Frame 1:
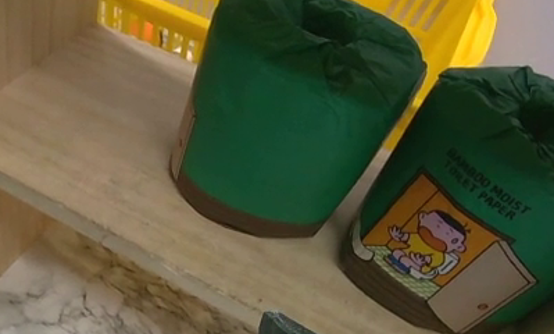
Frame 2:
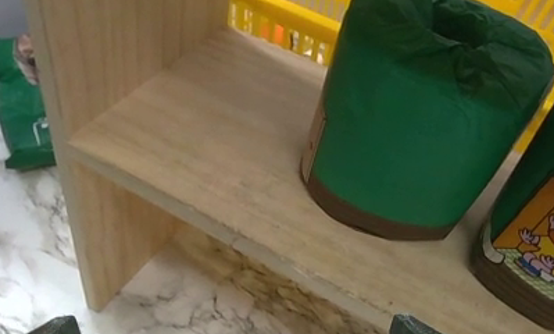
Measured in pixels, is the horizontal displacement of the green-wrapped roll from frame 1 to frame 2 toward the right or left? Right.
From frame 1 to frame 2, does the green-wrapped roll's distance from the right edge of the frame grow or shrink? Shrink.
